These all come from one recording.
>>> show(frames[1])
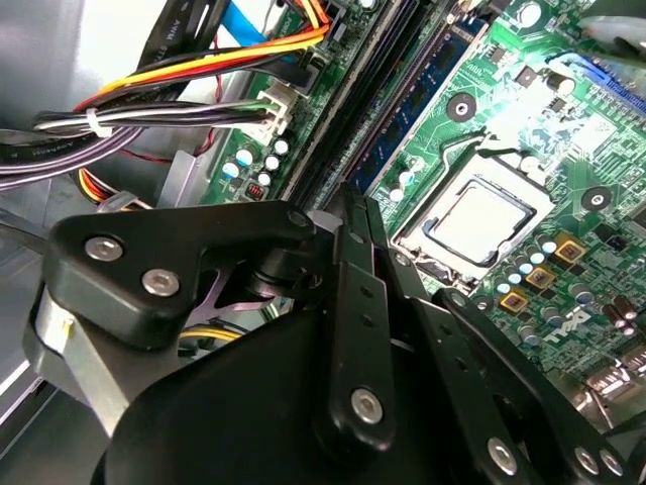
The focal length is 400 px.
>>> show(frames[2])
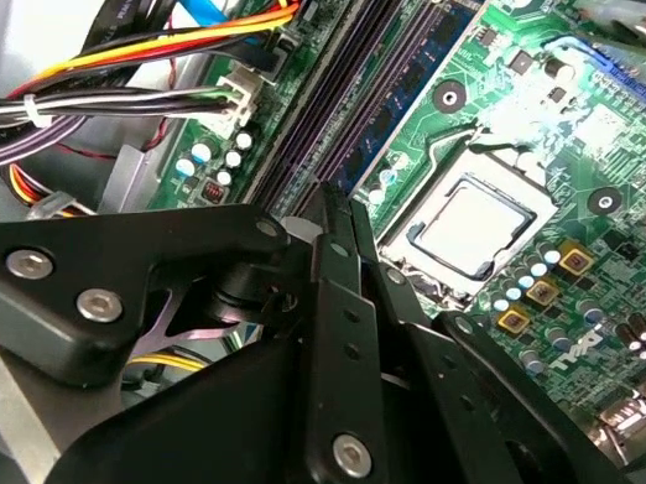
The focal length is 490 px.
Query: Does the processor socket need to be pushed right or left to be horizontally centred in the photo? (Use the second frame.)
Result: Left.
